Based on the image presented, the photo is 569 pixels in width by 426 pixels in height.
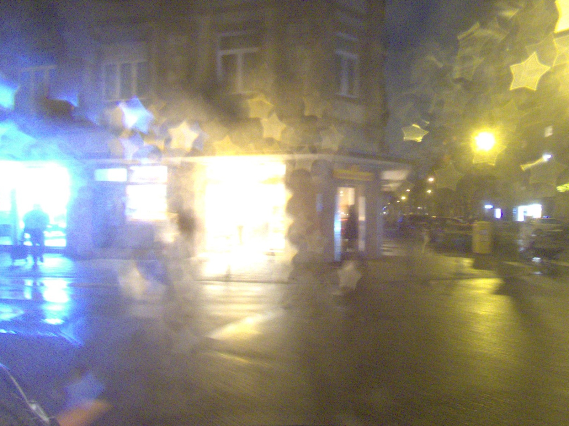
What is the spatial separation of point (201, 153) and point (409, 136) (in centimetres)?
1202

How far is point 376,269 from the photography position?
384 inches

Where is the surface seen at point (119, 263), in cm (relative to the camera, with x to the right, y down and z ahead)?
(-496, 148, 1096)

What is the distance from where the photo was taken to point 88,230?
12.3 metres

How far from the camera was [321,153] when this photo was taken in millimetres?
9422

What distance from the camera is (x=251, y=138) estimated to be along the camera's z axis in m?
11.1

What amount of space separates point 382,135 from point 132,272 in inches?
348

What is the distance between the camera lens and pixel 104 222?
1217 cm

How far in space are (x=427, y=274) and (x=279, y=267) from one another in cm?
409

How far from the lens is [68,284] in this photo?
25.6 ft

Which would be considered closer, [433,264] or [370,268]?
[370,268]

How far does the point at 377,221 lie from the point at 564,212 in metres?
38.3

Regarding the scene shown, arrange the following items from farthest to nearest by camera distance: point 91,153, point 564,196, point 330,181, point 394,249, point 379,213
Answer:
point 564,196 → point 394,249 → point 91,153 → point 379,213 → point 330,181

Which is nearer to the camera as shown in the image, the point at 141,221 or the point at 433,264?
the point at 433,264

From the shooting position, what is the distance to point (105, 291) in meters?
12.2

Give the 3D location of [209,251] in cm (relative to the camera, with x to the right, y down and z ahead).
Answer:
(-249, 125, 1195)

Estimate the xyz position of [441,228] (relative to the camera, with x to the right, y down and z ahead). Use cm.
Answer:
(845, 82, 1877)

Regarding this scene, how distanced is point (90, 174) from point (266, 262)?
22.6 feet

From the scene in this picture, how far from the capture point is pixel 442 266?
1046 centimetres

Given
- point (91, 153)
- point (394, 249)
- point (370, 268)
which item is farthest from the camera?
point (394, 249)

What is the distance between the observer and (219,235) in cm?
1180

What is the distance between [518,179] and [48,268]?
5673cm

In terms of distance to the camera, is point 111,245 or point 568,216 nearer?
point 111,245
